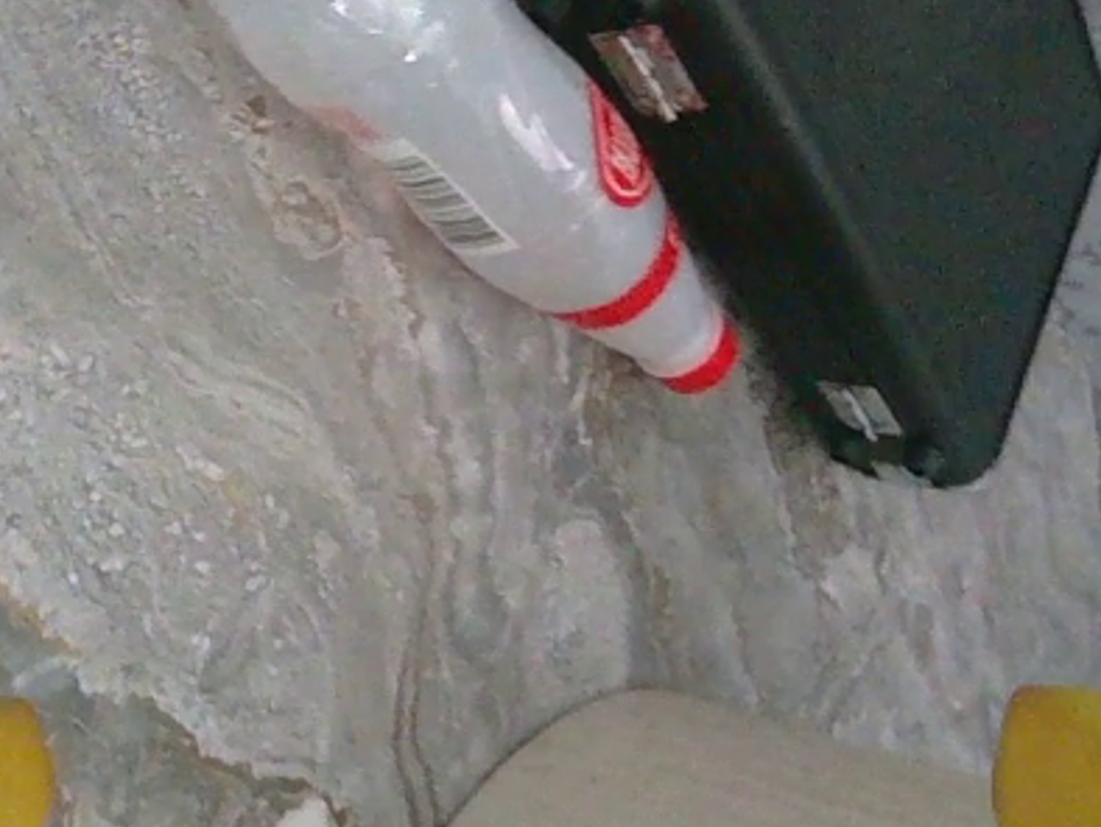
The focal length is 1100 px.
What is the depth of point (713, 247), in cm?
36.5
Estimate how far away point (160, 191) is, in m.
0.245
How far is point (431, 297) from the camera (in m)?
0.303
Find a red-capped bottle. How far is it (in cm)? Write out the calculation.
Location: (462, 135)
Edges: (403, 198), (572, 61)
Apparent size = √((572 − 403)² + (198 − 61)²) = 218 px
True size ≈ 5.1 cm
Depth = focal length × true size / apparent size = 1100 × 5.1 / 218 = 25.7 cm
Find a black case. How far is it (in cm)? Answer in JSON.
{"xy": [822, 40], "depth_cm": 31.3}
